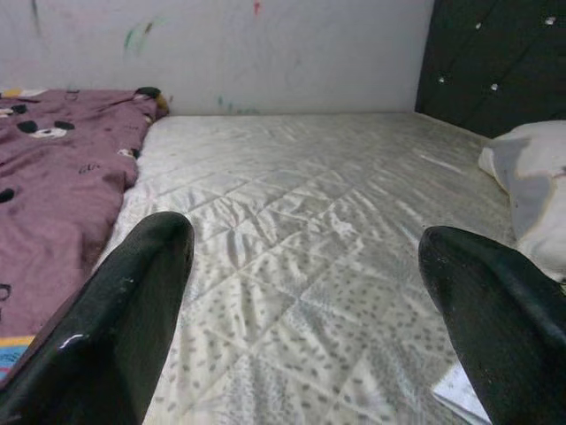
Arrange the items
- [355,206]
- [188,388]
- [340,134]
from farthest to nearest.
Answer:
[340,134]
[355,206]
[188,388]

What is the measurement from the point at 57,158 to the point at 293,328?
69.5cm

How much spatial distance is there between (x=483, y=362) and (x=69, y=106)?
1313 mm

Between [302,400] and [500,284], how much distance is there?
0.946 feet

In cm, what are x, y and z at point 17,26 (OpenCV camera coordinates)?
(-82.9, -57.6, 111.2)

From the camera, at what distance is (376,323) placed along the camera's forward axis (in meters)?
0.40

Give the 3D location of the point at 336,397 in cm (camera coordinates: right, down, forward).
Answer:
(4.5, 16.3, 31.6)

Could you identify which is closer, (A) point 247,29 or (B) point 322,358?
(B) point 322,358

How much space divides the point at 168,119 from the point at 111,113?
0.624ft

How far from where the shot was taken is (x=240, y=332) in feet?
1.25

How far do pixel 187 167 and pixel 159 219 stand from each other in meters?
0.76

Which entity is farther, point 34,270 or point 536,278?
point 34,270

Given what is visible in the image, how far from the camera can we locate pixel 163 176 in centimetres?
77.4

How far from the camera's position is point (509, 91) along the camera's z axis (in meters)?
1.07

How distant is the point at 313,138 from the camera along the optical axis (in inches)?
43.20

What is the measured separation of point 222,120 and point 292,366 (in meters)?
1.05

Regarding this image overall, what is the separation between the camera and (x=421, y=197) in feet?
2.39

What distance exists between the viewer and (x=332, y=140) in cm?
108.4

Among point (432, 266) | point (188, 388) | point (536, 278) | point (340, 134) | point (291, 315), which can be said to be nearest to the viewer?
point (536, 278)

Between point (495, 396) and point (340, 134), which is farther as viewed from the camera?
point (340, 134)

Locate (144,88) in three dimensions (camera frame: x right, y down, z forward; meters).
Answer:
(-0.481, -0.425, 1.224)

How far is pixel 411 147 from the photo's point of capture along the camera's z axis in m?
1.05

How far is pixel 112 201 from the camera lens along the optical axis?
24.62 inches
